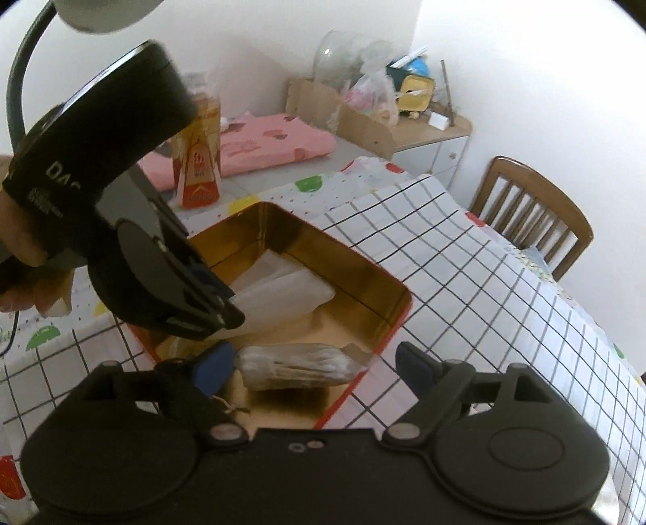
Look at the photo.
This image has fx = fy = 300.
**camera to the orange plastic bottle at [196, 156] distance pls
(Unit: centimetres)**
32.7 centimeters

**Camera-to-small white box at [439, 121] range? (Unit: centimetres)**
78.9 centimeters

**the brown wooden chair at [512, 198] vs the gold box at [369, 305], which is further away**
The brown wooden chair

